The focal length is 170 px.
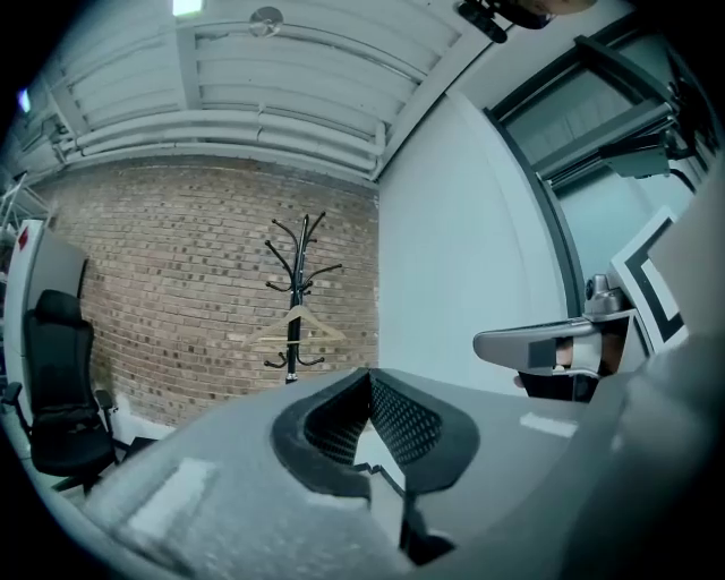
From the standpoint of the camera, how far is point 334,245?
1.254m

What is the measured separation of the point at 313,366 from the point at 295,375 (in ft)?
1.430

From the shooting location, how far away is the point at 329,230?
1.256 meters

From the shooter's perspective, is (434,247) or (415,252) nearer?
(434,247)

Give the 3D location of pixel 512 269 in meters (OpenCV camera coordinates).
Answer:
(0.498, -0.061, 0.467)

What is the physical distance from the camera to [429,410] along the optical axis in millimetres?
56

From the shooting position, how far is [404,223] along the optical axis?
1096 mm

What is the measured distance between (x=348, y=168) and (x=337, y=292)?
40.46 inches

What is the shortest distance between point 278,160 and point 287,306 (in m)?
1.225

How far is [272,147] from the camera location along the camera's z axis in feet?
3.312

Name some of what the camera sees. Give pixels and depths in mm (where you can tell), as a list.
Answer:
- hanger [290, 329]
- rack [295, 282]: 695 mm

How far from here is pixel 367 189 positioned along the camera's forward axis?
1493 millimetres

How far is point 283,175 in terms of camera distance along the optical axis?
118.1 cm

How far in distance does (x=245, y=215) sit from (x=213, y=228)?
238 millimetres

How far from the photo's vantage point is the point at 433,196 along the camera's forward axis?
2.808 ft

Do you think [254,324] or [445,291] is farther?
[254,324]

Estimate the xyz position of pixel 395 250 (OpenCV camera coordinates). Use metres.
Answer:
(0.220, -0.254, 1.166)

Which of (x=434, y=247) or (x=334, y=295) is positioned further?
(x=334, y=295)
